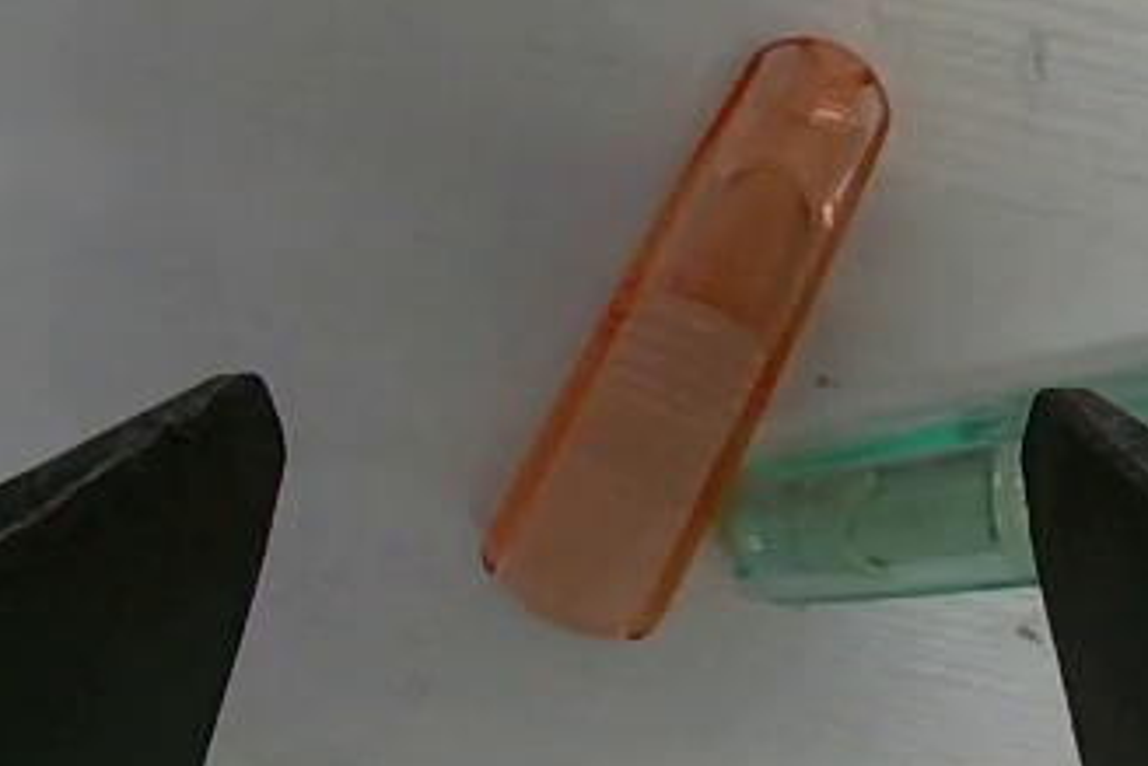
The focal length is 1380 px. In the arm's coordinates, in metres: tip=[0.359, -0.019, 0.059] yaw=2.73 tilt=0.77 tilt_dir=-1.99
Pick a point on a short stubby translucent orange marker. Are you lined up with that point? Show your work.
Short stubby translucent orange marker: at (694, 337)
Where the gripper would land if it went straight down: (655, 363)
Gap right in the picture ≈ 0.005 m
Gap up in the picture ≈ 0.003 m
Picture right, in the arm's axes = (cos(yaw), sin(yaw)) = (cos(2.73), sin(2.73)) = (-0.916, 0.400)
Picture up, in the arm's axes = (-sin(yaw), cos(yaw)) = (-0.400, -0.916)
Move = gap right × picture right + gap up × picture up = 0.005 × (-0.916, 0.400) + 0.003 × (-0.400, -0.916) = (-0.006, -0.001) m
Goal = tip + move = (0.359, -0.019) + (-0.006, -0.001) = (0.353, -0.020) m
Length of the move = √((-0.006)² + (-0.001)²) = 0.006 m
Lined up (within 0.02 m)? 0.006 < 0.02, so yes
